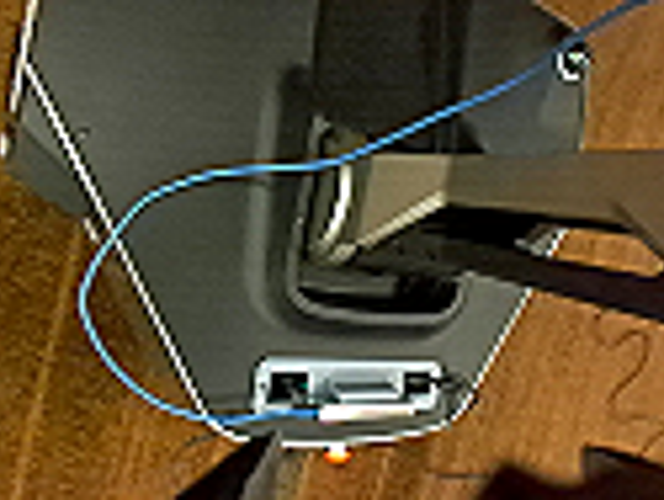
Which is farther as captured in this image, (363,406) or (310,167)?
(363,406)

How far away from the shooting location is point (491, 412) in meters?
1.117

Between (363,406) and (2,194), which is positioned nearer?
(363,406)

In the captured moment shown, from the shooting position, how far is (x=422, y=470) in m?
1.045

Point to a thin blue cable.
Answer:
(92, 268)

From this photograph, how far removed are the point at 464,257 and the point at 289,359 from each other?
221 mm

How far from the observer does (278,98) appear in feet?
1.457

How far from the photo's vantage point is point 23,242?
644mm

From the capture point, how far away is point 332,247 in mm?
402

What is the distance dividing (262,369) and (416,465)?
2.412 feet

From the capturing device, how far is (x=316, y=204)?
417 millimetres

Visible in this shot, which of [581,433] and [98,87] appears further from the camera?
[581,433]

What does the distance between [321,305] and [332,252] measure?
0.074 metres

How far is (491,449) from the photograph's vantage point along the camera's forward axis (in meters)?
1.129

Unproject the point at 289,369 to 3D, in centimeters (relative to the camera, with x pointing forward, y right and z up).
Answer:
(45.8, -4.0, -11.3)

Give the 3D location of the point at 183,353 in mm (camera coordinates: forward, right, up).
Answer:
(415, -126, -88)

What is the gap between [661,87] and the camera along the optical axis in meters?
1.195

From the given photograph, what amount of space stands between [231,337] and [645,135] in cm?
122.3
